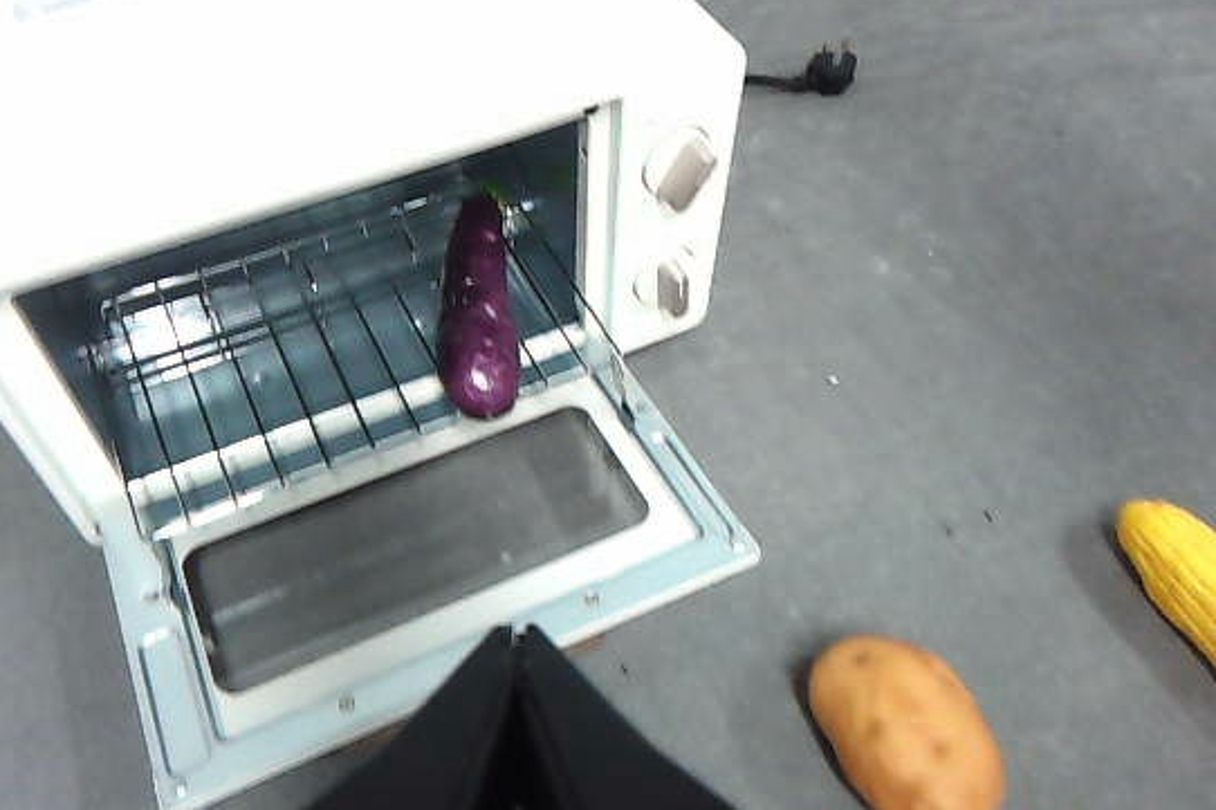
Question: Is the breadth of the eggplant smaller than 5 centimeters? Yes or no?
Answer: yes

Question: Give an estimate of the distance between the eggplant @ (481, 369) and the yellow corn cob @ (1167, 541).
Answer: 34.3 centimeters

